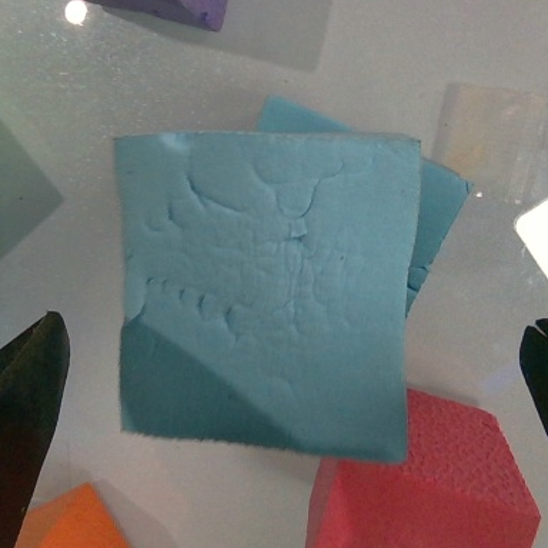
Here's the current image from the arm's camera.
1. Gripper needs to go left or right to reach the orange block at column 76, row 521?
Left.
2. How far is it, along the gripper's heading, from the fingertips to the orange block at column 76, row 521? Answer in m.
About 0.064 m.
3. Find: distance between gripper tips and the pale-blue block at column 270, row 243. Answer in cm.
About 1.7 cm.
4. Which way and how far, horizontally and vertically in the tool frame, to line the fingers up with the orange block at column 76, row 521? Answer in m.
Left by 0.077 m; down by 0.160 m.
